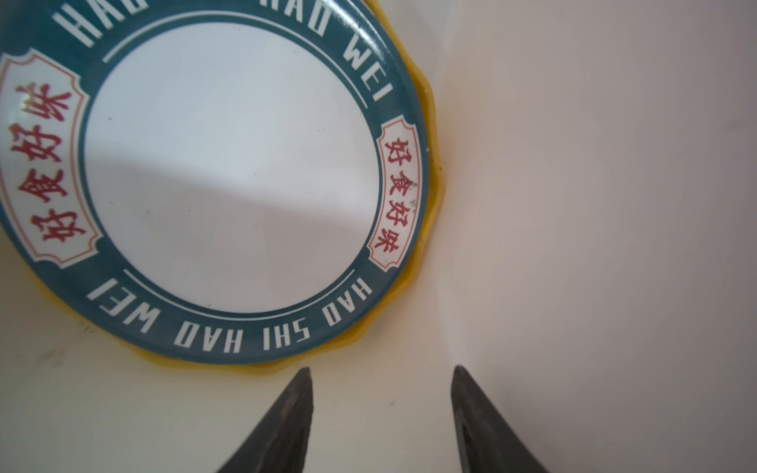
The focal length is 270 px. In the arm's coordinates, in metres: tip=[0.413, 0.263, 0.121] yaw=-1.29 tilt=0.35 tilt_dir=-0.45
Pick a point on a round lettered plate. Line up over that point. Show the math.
Round lettered plate: pixel (233, 172)
Spot straight below the gripper: (352, 301)
Offset right in the picture ≈ -0.055 m
Offset up in the picture ≈ 0.068 m
Picture right, in the arm's axes = (cos(yaw), sin(yaw)) = (cos(-1.29), sin(-1.29)) = (0.277, -0.961)
Picture up, in the arm's axes = (-sin(yaw), cos(yaw)) = (0.961, 0.277)
Move = offset right × picture right + offset up × picture up = -0.055 × (0.277, -0.961) + 0.068 × (0.961, 0.277) = (0.050, 0.072) m
Target = tip + move = (0.413, 0.263) + (0.050, 0.072) = (0.463, 0.335) m
Length of the move = √(0.050² + 0.072²) = 0.088 m
Lined up before moving (within 0.02 m)? 0.088 ≥ 0.02, so no
